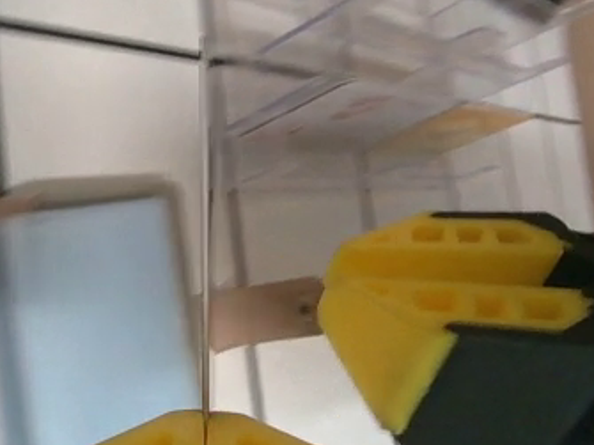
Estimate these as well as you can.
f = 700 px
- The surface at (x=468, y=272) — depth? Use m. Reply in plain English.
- The camera is separated from the surface at (x=468, y=272) by 0.207 m.
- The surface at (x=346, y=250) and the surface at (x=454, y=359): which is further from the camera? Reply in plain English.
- As for the surface at (x=346, y=250) and the surface at (x=454, y=359), the farther away is the surface at (x=346, y=250).
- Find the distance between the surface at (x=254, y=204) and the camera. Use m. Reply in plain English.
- In this image, the depth of the surface at (x=254, y=204) is roughly 0.279 m.
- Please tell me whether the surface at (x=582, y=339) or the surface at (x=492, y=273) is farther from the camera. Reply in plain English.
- Of the pair the surface at (x=582, y=339) and the surface at (x=492, y=273), the one farther out is the surface at (x=492, y=273).
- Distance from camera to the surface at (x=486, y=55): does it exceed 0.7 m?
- no
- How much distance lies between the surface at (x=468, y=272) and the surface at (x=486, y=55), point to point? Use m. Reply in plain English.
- distance from the surface at (x=468, y=272) to the surface at (x=486, y=55) is roughly 0.157 m
